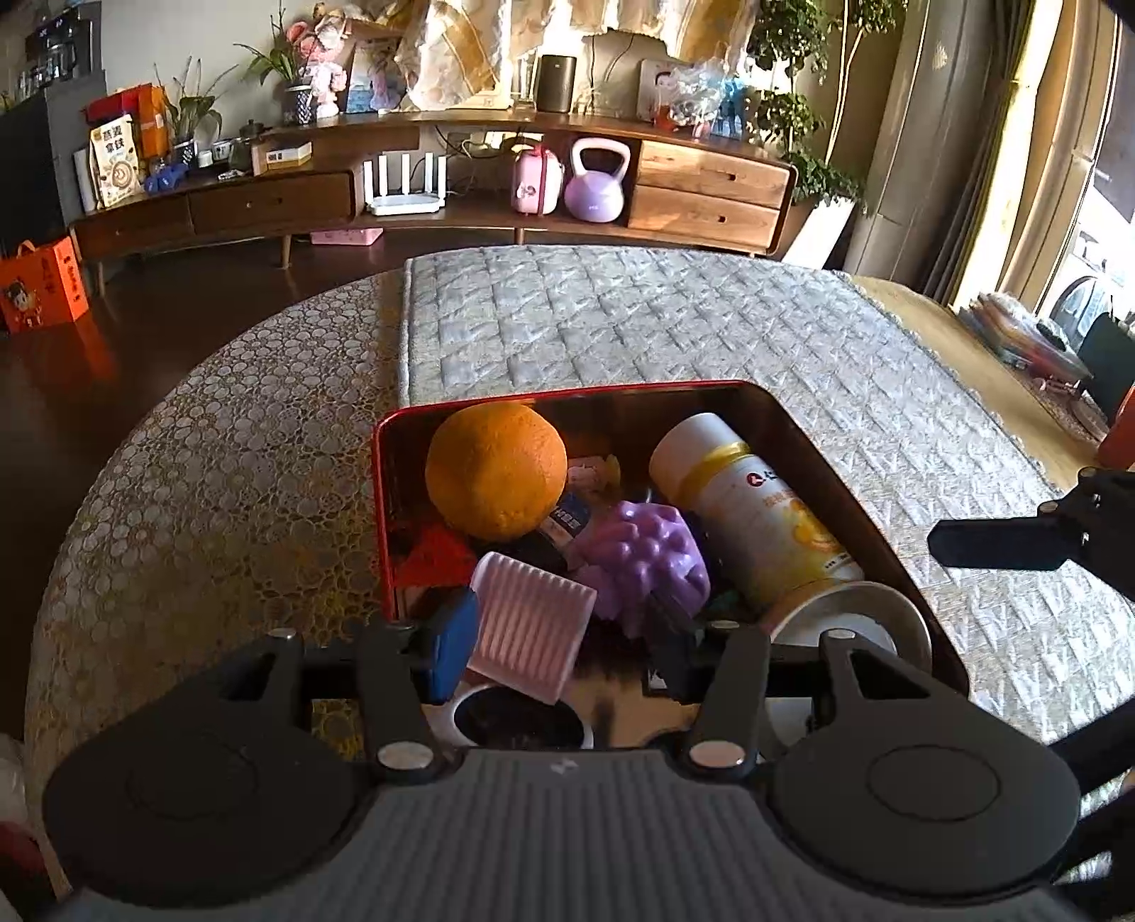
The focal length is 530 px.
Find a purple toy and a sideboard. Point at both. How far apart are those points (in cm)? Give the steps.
Purple toy: pixel (636, 549), depth ≈ 17.7 cm
Sideboard: pixel (715, 193), depth ≈ 141.9 cm
Difference in the image plane ≈ 98.2 cm
Depth difference = 141.9 - 17.7 = 124.2 cm
Distance = sqrt(difference in the image plane^2 + depth difference^2) = sqrt(98.2^2 + 124.2^2) = 158.3 cm
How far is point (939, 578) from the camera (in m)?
0.24
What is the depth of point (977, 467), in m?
0.33
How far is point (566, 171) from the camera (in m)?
1.42
